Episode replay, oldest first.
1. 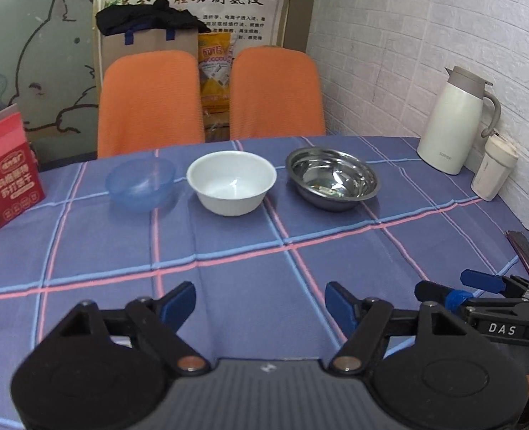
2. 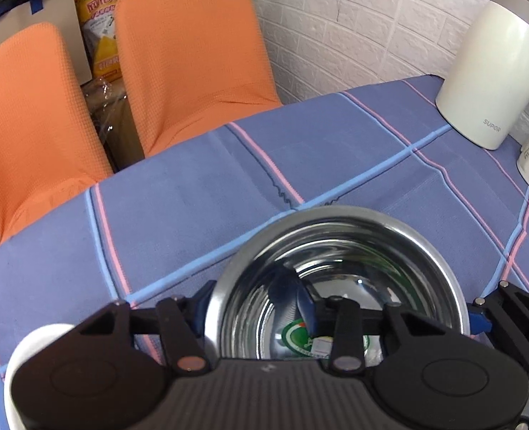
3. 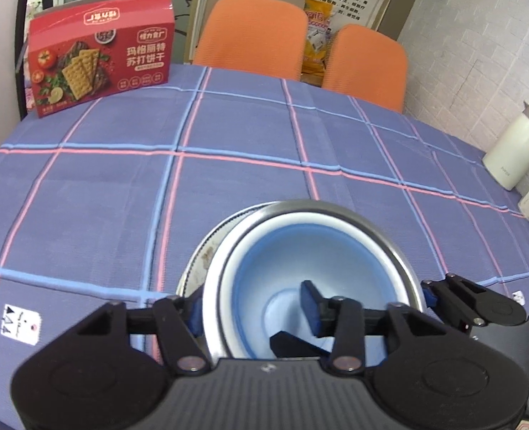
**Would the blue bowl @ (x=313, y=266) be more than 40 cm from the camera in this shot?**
nope

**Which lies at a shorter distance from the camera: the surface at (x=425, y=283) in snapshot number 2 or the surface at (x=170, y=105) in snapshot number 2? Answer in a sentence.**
Weighing the surface at (x=425, y=283) in snapshot number 2 against the surface at (x=170, y=105) in snapshot number 2 for camera distance, the nearer is the surface at (x=425, y=283) in snapshot number 2.

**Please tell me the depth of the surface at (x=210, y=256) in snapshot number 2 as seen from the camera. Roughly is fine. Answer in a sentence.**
Judging by eye, the surface at (x=210, y=256) in snapshot number 2 is 17 cm from the camera.

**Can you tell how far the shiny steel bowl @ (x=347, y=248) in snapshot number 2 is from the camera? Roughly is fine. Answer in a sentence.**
The distance from the camera to the shiny steel bowl @ (x=347, y=248) in snapshot number 2 comes out to 15 cm.

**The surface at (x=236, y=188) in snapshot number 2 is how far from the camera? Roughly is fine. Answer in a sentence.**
The surface at (x=236, y=188) in snapshot number 2 sits 21 cm from the camera.

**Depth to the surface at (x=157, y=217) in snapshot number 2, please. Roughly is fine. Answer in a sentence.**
Along the camera's viewing axis, the surface at (x=157, y=217) in snapshot number 2 is 19 cm out.

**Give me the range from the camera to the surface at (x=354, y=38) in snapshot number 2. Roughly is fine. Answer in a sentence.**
The surface at (x=354, y=38) in snapshot number 2 has a depth from the camera of 50 cm.

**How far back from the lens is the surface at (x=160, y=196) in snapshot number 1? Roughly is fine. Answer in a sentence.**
Along the camera's viewing axis, the surface at (x=160, y=196) in snapshot number 1 is 32 cm out.

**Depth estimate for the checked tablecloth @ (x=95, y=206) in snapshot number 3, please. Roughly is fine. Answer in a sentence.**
Along the camera's viewing axis, the checked tablecloth @ (x=95, y=206) in snapshot number 3 is 20 cm out.

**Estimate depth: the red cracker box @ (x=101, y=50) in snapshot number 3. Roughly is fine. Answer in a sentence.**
The distance from the camera to the red cracker box @ (x=101, y=50) in snapshot number 3 is 26 cm.

